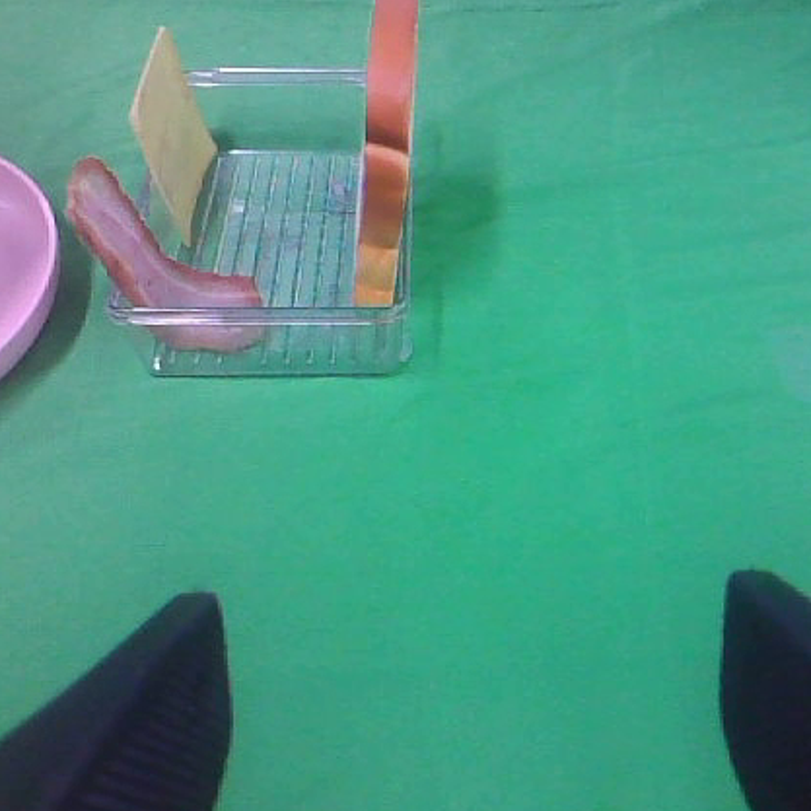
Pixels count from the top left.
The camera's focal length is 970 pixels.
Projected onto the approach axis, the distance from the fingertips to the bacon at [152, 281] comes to 13 inches.
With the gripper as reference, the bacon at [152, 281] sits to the left.
